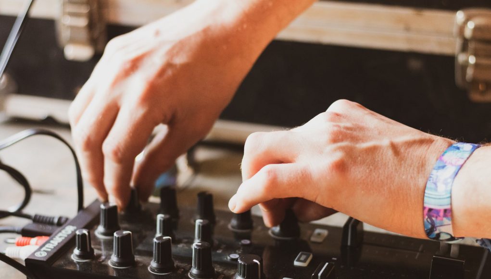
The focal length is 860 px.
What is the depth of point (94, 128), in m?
0.572
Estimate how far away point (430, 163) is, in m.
0.467
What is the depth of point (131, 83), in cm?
58.2
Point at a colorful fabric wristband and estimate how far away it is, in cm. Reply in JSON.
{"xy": [444, 191], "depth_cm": 45.4}
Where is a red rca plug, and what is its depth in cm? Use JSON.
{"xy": [30, 240], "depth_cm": 53.5}
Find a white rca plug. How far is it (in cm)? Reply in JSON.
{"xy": [20, 251], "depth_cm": 52.3}
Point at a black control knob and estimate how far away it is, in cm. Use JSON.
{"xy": [162, 255], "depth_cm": 47.9}
